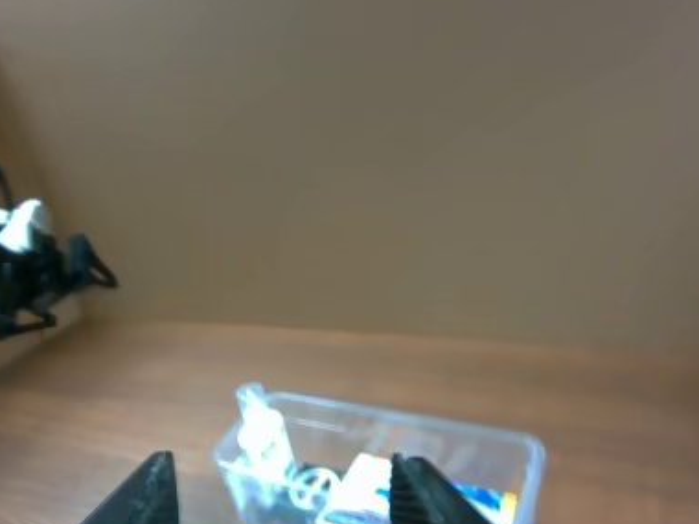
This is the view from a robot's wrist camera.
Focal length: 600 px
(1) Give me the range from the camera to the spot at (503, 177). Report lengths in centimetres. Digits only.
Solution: 81.8
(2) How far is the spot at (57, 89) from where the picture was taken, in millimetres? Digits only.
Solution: 1035
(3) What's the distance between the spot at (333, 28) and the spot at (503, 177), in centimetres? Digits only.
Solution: 30.4
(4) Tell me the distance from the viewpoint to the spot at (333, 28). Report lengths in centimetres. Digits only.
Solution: 80.9
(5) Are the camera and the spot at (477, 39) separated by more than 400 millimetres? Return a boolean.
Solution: True
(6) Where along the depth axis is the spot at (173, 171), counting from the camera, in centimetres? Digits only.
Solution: 102.2
